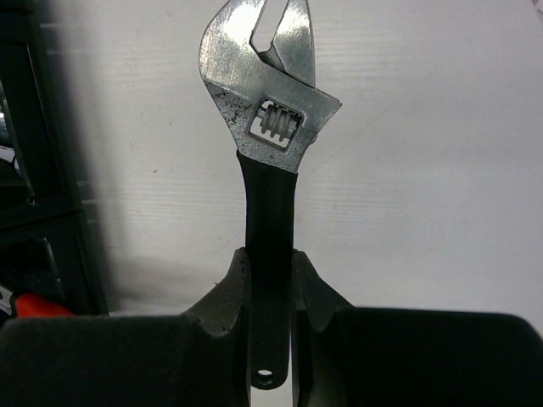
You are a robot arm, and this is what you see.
In terms of distance from the camera, does the surface at 94,287 exceed the surface at 58,175? Reply YES or NO.
YES
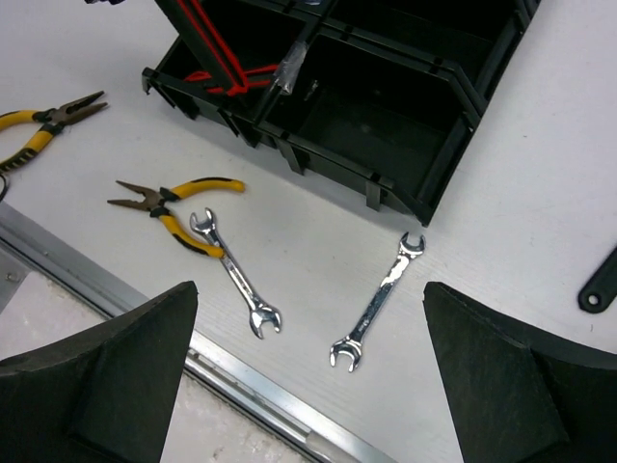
In terms of distance from the camera, does the surface at 311,367 exceed the surface at 108,410? Reply YES or NO.
YES
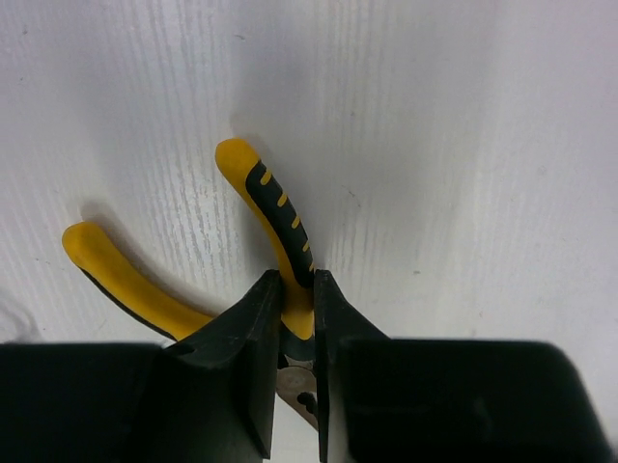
In terms of distance from the camera, does the surface at 292,196 exceed the surface at 278,426? Reply YES or NO.
NO
